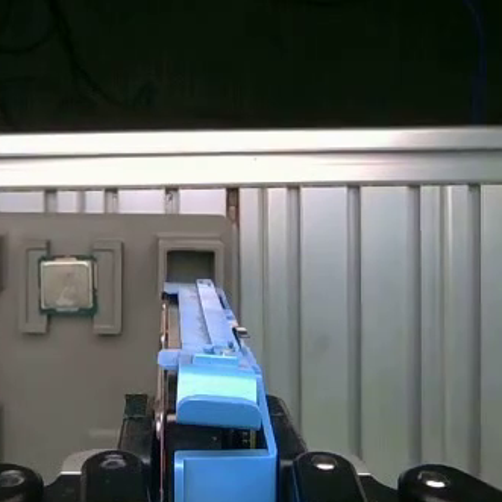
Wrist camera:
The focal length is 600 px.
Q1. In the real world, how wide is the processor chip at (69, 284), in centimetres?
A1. 3.5 cm.

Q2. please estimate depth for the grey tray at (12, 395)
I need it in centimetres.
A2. 39.0 cm.

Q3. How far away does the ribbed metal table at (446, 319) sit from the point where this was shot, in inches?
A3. 15.6 in.

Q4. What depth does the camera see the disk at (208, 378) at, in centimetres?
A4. 13.7 cm.

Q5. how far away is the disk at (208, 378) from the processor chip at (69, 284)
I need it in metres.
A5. 0.251 m.

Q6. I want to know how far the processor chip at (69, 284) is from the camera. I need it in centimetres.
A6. 37.6 cm.

